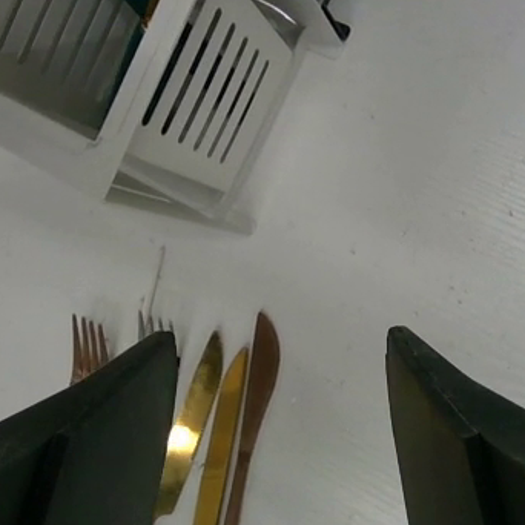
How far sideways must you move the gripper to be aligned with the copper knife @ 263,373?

1.4 cm to the left

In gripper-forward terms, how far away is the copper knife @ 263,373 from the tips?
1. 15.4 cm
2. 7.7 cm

2

